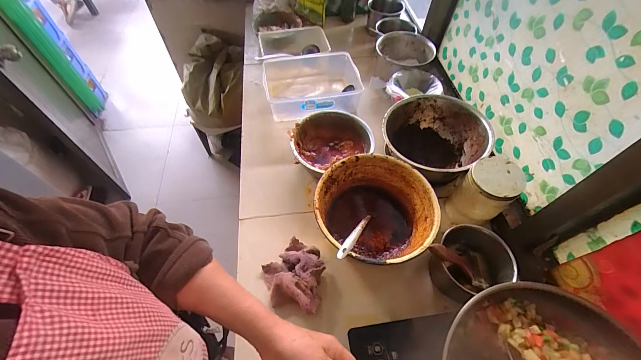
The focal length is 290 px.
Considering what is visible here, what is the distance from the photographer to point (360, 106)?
0.98 meters

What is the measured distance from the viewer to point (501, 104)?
0.72 meters

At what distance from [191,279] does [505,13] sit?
0.86m

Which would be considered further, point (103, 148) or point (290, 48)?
point (103, 148)

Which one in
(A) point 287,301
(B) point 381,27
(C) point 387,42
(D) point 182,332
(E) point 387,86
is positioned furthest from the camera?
(B) point 381,27

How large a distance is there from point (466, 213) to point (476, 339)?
0.26m

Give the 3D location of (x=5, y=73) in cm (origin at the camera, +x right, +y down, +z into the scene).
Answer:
(-112.2, -38.1, 102.5)

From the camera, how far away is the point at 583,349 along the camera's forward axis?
0.47 meters

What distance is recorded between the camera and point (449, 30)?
3.001 ft

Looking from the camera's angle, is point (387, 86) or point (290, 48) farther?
point (290, 48)

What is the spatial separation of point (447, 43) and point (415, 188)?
1.922 feet

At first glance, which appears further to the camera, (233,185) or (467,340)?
(233,185)

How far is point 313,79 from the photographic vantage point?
1.03m

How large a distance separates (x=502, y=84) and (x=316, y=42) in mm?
626

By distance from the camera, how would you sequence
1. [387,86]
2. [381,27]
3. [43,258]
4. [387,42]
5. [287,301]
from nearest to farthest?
[43,258]
[287,301]
[387,86]
[387,42]
[381,27]

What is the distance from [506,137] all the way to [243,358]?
29.67 inches

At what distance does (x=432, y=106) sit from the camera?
2.615ft

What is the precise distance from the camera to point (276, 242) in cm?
65.0

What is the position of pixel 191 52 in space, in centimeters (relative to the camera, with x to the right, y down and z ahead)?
(-67.1, -66.5, 149.3)

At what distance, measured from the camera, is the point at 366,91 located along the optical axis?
3.015ft

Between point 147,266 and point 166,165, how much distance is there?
67.64 inches

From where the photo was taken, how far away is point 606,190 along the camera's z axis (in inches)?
17.41

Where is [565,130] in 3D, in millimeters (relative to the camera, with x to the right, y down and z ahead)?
(472, -96, 554)
